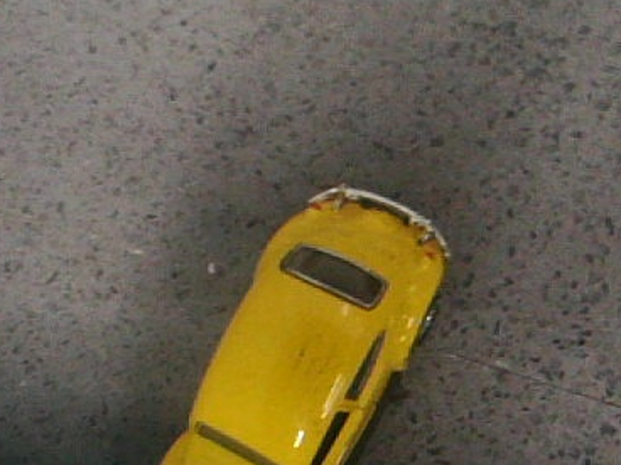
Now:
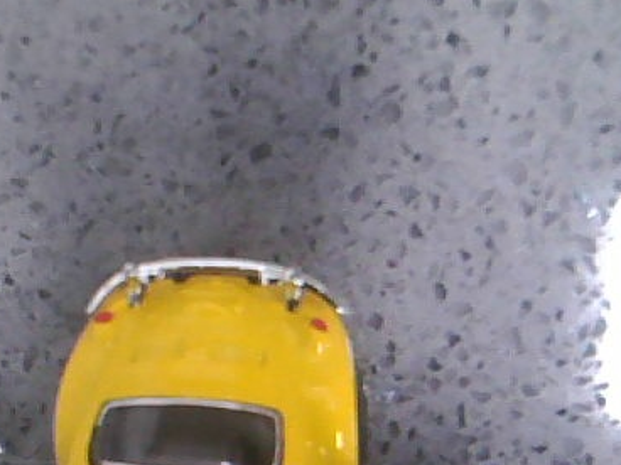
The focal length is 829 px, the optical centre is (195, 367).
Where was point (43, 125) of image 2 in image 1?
[316, 89]
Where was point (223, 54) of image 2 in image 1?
[434, 82]
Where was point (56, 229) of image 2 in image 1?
[299, 151]
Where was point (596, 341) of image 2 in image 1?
[590, 306]
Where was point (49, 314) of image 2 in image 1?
[275, 199]
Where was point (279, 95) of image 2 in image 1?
[458, 114]
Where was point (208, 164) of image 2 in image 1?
[403, 140]
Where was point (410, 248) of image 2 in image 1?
[503, 222]
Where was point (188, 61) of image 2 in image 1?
[413, 79]
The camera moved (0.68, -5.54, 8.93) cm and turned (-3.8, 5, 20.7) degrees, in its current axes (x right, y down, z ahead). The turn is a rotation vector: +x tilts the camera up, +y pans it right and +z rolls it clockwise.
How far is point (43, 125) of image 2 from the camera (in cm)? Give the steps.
In image 1: (316, 89)
Lens distortion: small
With the camera's turn undone = (316, 89) rotated by (3.8, -5, -20.7) degrees = (129, 16)
Shift in y = 16 − 125 = -109 px
Pixels from centre = 16 − 367 = -351 px
Depth = (focal length × move down − pixels from centre × move ahead) / shift = (829 × (-5.54) − (-351) × 8.93) / (-109) = (-4592.66 − (-3134.43)) / (-109) = -1458.23 / (-109) = 13.4 cm
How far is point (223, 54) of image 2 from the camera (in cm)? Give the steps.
In image 1: (434, 82)
Lens distortion: small
With the camera's turn undone = (434, 82) rotated by (3.8, -5, -20.7) degrees = (238, -30)
Shift in y = -30 − 54 = -84 px
Pixels from centre = -30 − 367 = -397 px
Depth = (focal length × move down − pixels from centre × move ahead) / shift = (829 × (-5.54) − (-397) × 8.93) / (-84) = (-4592.66 − (-3545.21)) / (-84) = -1047.45 / (-84) = 12.5 cm
